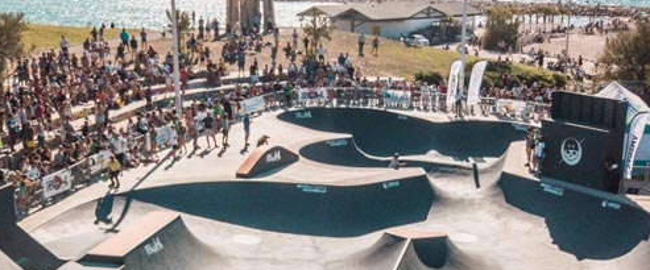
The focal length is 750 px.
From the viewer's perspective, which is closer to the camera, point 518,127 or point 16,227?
point 16,227

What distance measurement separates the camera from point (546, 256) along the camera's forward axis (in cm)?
2071

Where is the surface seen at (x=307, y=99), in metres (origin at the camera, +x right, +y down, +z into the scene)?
(-0.83, -1.72, 36.51)

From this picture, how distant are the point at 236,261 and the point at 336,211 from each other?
164 inches

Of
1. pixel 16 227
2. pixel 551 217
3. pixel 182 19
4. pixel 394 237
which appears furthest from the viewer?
pixel 182 19

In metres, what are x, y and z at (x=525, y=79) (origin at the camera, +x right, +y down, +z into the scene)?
(11.96, -3.31, 45.18)

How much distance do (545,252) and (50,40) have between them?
4069 cm

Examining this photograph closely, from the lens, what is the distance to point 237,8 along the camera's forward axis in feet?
183

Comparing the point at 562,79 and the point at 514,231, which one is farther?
the point at 562,79

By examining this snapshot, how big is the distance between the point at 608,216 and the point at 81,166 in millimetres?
15968

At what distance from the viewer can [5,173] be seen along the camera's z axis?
21802 mm

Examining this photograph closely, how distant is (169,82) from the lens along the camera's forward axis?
1482 inches

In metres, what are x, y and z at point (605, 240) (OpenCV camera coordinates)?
(7.83, 2.94, 21.11)

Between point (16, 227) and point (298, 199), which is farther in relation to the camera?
point (298, 199)

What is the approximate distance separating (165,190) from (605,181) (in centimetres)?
1346

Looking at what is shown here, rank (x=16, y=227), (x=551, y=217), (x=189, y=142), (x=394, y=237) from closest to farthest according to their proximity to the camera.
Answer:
(x=16, y=227)
(x=394, y=237)
(x=551, y=217)
(x=189, y=142)

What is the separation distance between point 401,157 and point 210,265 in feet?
43.2

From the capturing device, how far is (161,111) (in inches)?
1291

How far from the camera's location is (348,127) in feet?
113

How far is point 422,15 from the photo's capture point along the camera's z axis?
244 feet

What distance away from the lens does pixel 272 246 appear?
2126cm

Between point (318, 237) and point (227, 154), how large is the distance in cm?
724

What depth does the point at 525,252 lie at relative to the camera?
69.2 feet
